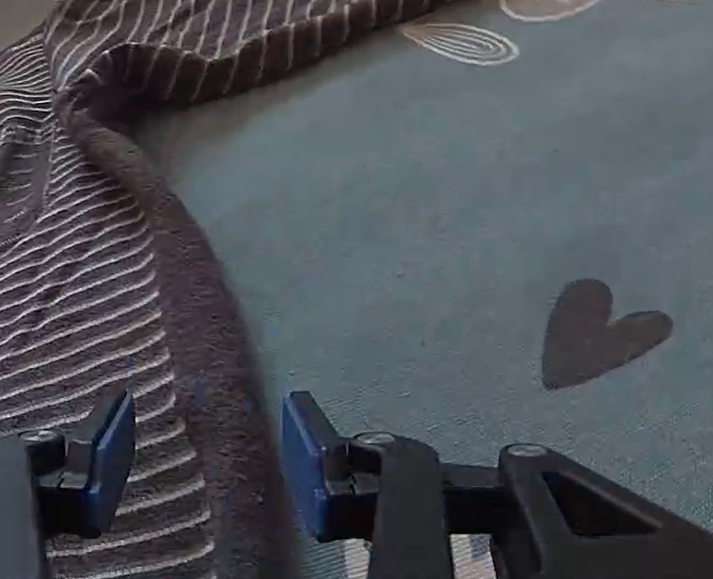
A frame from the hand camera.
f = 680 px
1. I'm checking: the surface at (649,107) further than 50 cm from the camera? (yes/no)
No.
2. I'm checking: the surface at (135,219) further than 10 cm from the camera? (yes/no)
Yes.
3. I'm checking: the surface at (170,388) further than 50 cm from the camera? (yes/no)
No.
